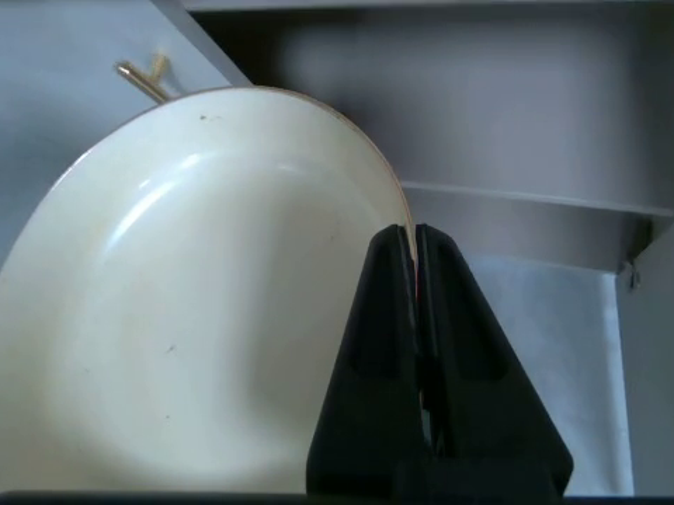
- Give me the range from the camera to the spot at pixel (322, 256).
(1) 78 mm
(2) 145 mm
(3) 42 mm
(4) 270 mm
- (2)
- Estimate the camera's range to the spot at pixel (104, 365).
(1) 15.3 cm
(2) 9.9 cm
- (1)
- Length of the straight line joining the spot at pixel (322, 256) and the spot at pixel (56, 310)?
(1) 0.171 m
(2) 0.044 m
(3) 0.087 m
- (3)
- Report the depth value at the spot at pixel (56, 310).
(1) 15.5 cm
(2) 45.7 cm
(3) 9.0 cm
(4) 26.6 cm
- (1)
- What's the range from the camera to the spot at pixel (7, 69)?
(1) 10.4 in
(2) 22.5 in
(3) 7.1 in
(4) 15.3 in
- (4)
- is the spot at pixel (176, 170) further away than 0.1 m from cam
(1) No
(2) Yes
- (2)
